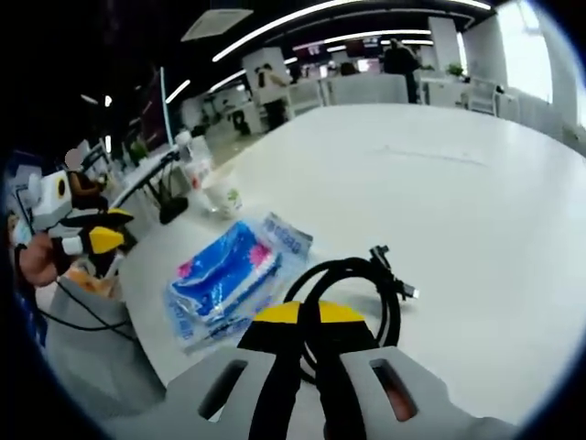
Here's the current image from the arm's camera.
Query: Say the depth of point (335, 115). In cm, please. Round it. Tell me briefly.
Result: Somewhere near 74 cm.
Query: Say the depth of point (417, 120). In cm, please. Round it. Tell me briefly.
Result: Somewhere near 52 cm.
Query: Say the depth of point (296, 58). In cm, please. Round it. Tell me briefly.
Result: Somewhere near 278 cm.
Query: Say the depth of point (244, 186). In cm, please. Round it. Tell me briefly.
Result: Somewhere near 43 cm.
